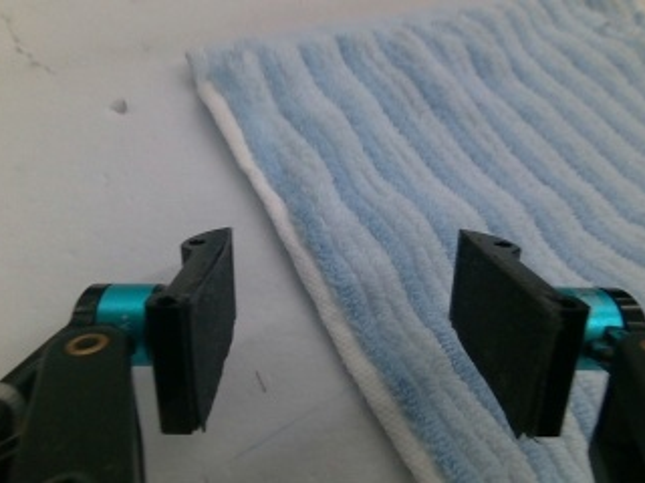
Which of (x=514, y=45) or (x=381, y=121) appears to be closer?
(x=381, y=121)

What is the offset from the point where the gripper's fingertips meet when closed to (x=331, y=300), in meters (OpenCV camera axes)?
(-0.002, 0.009, 0.010)

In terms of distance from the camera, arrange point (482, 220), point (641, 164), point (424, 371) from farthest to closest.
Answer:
point (641, 164), point (482, 220), point (424, 371)

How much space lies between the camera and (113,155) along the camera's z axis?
0.14 metres

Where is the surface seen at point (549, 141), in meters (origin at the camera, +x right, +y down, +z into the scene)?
(0.093, -0.041, 0.183)

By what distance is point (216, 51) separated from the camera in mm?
172

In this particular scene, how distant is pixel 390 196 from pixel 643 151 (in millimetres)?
126

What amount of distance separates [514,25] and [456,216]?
143mm

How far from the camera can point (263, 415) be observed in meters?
0.10

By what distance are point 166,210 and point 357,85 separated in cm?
9.5

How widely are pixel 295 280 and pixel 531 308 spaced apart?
66mm

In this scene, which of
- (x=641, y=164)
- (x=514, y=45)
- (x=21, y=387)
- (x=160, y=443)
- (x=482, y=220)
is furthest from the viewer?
(x=514, y=45)

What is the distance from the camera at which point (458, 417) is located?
0.373 ft

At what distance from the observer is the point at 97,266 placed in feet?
0.38

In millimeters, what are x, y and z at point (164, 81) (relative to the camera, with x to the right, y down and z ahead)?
(-58, -59, 157)

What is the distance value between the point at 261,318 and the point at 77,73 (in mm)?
112

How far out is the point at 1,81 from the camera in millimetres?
141

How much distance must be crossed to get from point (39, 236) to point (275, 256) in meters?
0.07

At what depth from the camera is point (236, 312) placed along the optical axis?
0.381 ft

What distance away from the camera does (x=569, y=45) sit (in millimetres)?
232

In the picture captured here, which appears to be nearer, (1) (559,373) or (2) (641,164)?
(1) (559,373)

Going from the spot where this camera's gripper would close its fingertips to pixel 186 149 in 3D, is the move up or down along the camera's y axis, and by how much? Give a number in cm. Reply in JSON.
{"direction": "up", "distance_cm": 3.8}

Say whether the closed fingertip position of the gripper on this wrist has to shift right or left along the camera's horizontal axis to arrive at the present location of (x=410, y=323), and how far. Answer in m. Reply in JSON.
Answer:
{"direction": "right", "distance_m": 0.020}

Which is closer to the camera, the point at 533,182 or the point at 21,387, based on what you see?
the point at 21,387

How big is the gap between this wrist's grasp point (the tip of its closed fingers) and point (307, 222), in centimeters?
2.8

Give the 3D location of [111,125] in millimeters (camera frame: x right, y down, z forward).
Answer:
(-70, -38, 141)

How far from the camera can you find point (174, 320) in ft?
0.21
